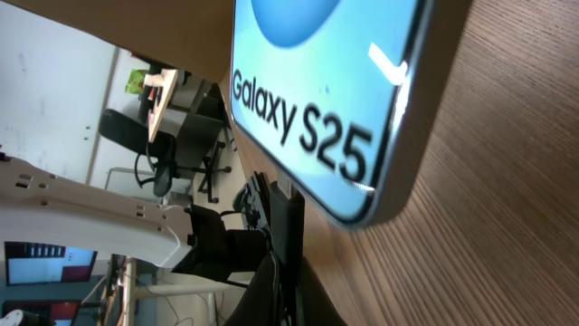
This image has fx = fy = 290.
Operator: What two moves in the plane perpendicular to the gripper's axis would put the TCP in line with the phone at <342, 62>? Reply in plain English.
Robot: To line the gripper up with the phone at <342, 62>, it should move 0.9 cm to the right and 6.6 cm up.
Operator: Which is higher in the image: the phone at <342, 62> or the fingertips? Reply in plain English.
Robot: In the image, the phone at <342, 62> appears higher than the fingertips.
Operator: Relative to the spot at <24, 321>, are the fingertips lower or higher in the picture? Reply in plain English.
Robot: The fingertips are higher in the picture.
